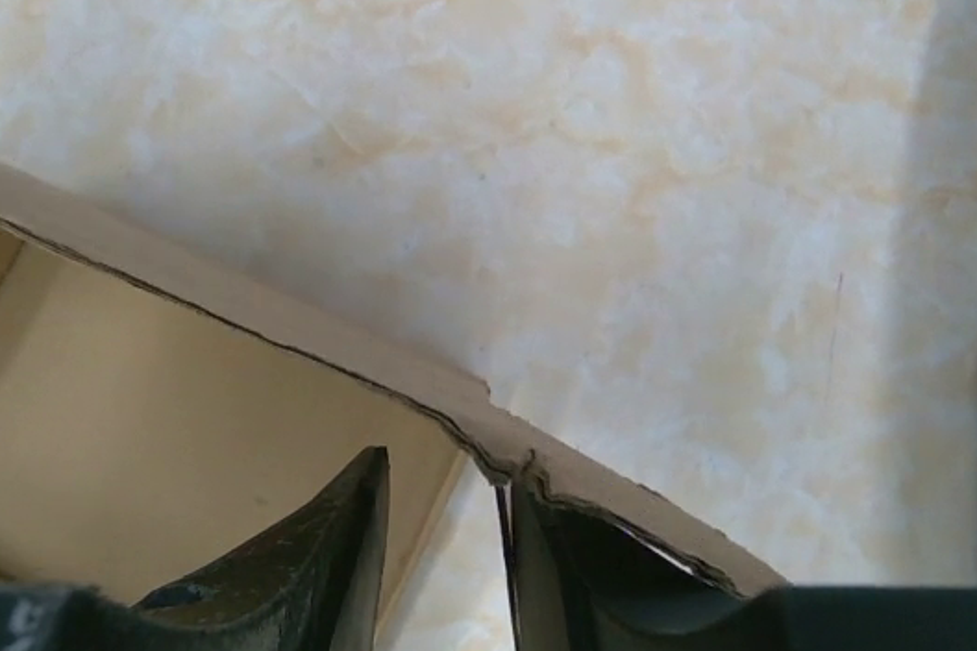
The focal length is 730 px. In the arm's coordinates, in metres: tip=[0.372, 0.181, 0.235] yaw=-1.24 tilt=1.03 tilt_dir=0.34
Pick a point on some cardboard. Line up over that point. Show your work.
Cardboard: pixel (13, 404)
Going straight down, the gripper lands at: (459, 480)
Gap right in the image ≈ -0.229 m
Gap up in the image ≈ 0.038 m
Image right, in the arm's axes = (cos(yaw), sin(yaw)) = (cos(-1.24), sin(-1.24)) = (0.325, -0.946)
Image up, in the arm's axes = (-sin(yaw), cos(yaw)) = (0.946, 0.325)
Move = gap right × image right + gap up × image up = -0.229 × (0.325, -0.946) + 0.038 × (0.946, 0.325) = (-0.038, 0.229) m
New position = tip + move = (0.372, 0.181) + (-0.038, 0.229) = (0.334, 0.410) m
Length of the move = √((-0.038)² + 0.229²) = 0.232 m
Lined up to begin with (within 0.02 m)? 0.232 ≥ 0.02, so no
